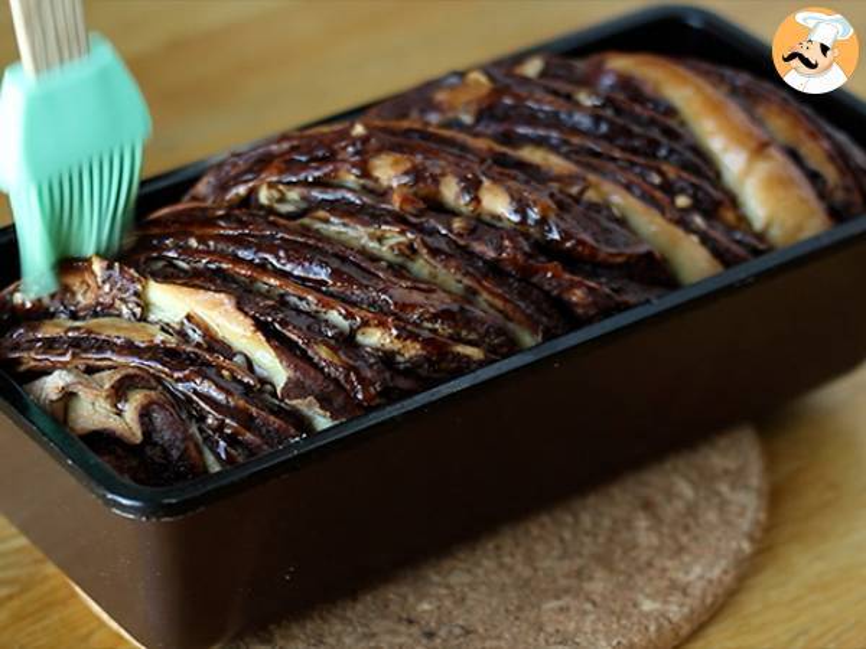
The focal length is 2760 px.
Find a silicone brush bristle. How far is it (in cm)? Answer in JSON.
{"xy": [75, 215], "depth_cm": 78.8}
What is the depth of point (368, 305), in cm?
78.8
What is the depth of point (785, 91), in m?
0.90
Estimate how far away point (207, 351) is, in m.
0.78
